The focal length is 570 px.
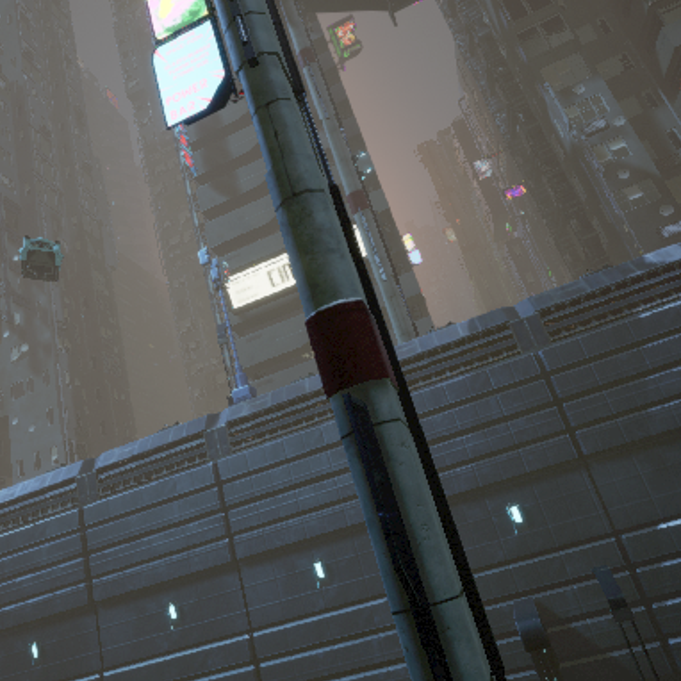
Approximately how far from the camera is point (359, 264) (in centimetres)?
850

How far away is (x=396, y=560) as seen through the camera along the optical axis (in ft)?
18.1

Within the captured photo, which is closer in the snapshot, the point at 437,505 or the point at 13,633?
the point at 437,505

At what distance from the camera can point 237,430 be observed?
2163cm

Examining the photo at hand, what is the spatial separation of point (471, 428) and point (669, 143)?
24.1 metres

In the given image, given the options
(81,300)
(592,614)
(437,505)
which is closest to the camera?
(437,505)

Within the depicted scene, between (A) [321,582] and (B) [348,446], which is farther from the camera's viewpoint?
(A) [321,582]

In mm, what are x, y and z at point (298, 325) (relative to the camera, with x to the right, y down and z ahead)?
(-2643, -863, 34615)

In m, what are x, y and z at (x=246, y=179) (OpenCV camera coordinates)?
(-6.49, -10.94, 38.81)

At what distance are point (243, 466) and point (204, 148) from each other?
1096 inches

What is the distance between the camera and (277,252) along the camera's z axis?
118 feet

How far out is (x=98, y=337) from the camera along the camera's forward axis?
49213 millimetres

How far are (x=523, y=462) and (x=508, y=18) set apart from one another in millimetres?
29809

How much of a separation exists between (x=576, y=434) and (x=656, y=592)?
15.6 ft

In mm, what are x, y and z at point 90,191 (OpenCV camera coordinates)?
(-25772, -15152, 57237)

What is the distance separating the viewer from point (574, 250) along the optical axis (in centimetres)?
3727

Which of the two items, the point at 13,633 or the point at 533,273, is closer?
the point at 13,633

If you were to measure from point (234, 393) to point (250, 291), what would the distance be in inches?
545

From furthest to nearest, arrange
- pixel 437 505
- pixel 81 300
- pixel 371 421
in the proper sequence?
1. pixel 81 300
2. pixel 437 505
3. pixel 371 421

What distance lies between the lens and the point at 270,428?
21200 millimetres

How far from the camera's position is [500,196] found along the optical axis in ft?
189

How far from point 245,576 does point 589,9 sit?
38.3 meters

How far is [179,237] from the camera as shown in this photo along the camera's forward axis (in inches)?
2896
